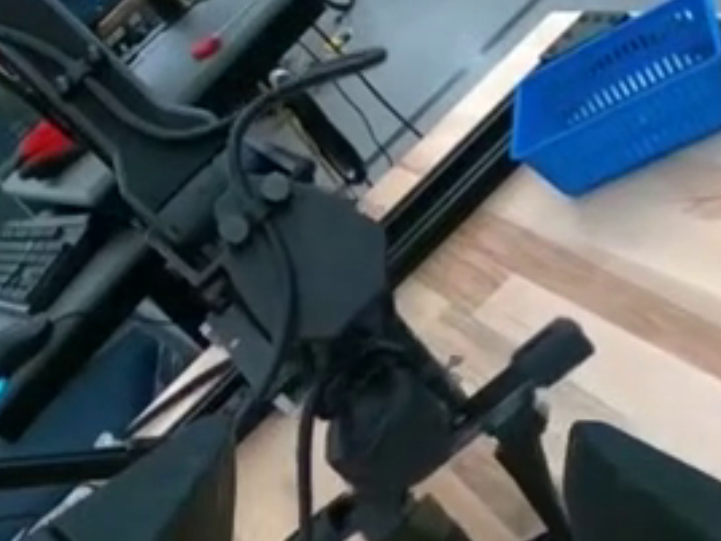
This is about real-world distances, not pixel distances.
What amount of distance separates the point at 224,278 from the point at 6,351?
706 mm

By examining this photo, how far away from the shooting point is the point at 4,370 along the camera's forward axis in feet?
3.295

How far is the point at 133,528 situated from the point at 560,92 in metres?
0.679

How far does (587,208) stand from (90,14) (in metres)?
0.868

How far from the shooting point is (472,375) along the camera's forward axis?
0.594m

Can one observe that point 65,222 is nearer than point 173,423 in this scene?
No

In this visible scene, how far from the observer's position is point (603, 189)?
64.8 cm

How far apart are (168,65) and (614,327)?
90.1cm

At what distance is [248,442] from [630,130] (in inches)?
14.83

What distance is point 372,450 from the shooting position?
37.3cm

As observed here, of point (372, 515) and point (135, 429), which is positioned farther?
point (135, 429)

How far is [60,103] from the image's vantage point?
1.491 feet

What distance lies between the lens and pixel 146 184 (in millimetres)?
436

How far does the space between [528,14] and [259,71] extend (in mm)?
2360

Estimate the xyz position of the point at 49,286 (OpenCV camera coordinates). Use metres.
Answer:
(-0.399, 0.021, 1.104)

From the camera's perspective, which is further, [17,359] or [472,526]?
[17,359]

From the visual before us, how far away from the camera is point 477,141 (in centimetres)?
78.7

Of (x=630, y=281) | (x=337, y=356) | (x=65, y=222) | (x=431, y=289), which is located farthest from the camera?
(x=65, y=222)

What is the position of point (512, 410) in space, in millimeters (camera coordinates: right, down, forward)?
(69, 64, 402)

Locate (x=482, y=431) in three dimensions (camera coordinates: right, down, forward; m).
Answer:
(0.056, 0.076, 0.409)

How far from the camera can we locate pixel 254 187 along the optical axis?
373mm

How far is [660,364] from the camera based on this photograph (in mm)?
495

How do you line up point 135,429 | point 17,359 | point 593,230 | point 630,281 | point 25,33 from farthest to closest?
1. point 17,359
2. point 135,429
3. point 593,230
4. point 630,281
5. point 25,33
